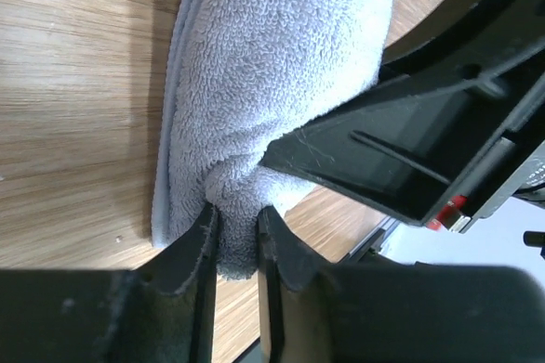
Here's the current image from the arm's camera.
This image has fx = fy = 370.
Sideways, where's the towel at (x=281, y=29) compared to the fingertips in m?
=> The left-right offset of the towel with respect to the end effector is 0.014 m right.
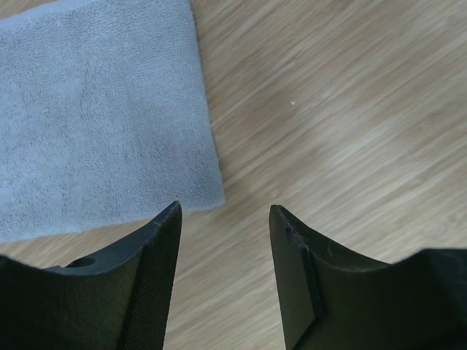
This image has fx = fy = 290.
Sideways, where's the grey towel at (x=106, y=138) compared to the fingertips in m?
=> The left-right offset of the grey towel with respect to the end effector is 0.074 m left.
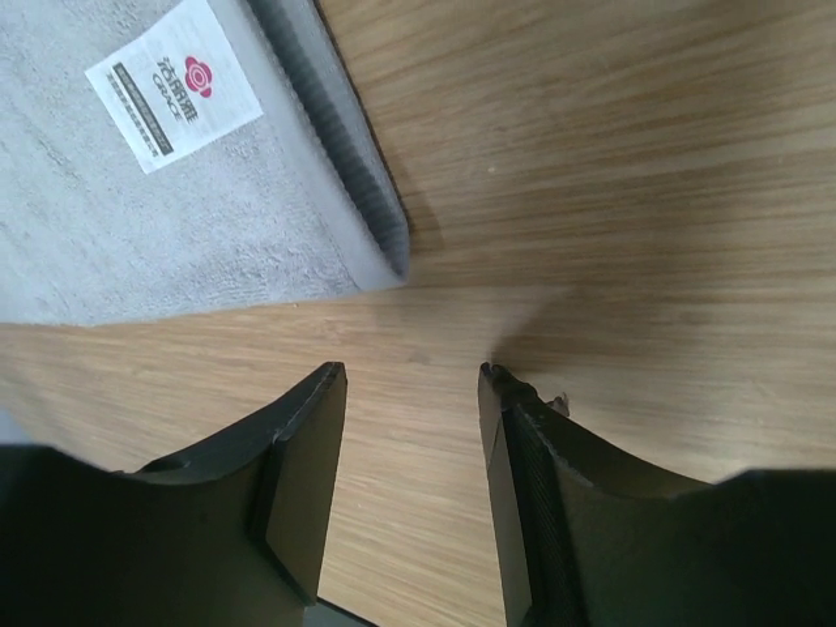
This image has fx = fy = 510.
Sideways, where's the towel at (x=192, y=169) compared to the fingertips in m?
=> The left-right offset of the towel at (x=192, y=169) with respect to the end effector is 0.068 m left.
